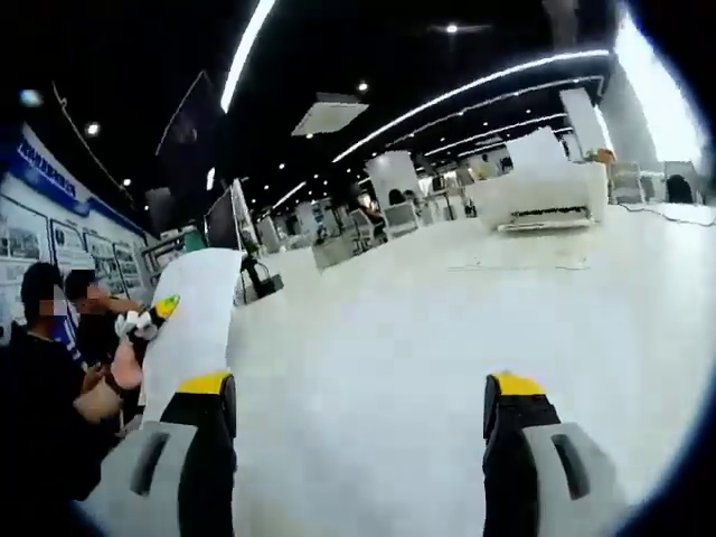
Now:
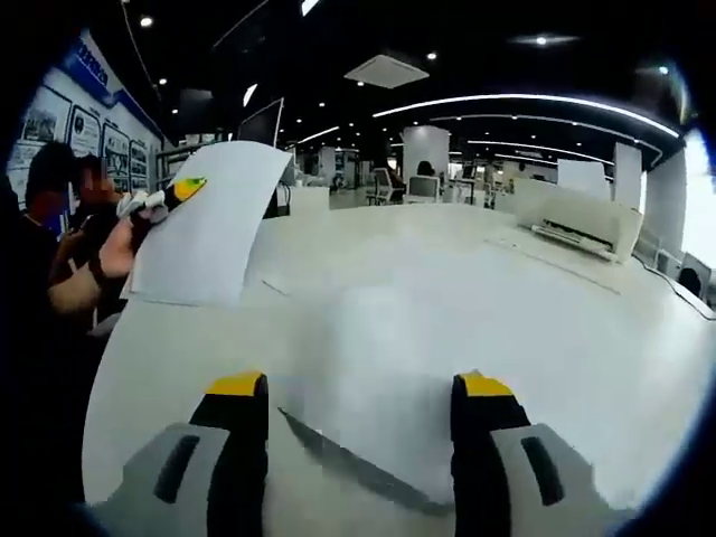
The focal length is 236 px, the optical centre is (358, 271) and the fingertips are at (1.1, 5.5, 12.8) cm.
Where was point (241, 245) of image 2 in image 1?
[218, 347]
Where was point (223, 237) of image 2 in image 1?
[203, 347]
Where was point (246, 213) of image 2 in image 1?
[216, 321]
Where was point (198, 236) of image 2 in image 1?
[184, 348]
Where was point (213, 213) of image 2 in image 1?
[190, 323]
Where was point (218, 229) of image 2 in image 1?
[198, 340]
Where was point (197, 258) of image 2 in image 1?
[187, 363]
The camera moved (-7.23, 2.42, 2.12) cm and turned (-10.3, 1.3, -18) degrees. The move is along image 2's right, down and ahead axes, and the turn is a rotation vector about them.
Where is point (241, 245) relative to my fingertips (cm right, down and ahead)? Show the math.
In image 1: (218, 347)
Lens distortion: too large to triangulate
Depth by eye ~ 23.6 cm
Right of the camera ~ -12.9 cm
Down from the camera ~ -2.9 cm
From the fingertips = (right, down, depth) - fingertips = (-12.9, -2.9, 23.6) - (1.1, 5.5, 12.8) = (-14.0, -8.4, 10.8) cm
If I closed now, would that point be between the fingertips? no
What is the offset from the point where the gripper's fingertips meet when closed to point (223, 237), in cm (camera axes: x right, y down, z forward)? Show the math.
In image 1: (203, 347)
Lens distortion: too large to triangulate
Depth by eye ~ 23.7 cm
Right of the camera ~ -15.5 cm
Down from the camera ~ -3.9 cm
From the fingertips = (right, down, depth) - fingertips = (-15.5, -3.9, 23.7) - (1.1, 5.5, 12.8) = (-16.6, -9.4, 10.9) cm
If I closed now, would that point be between the fingertips? no
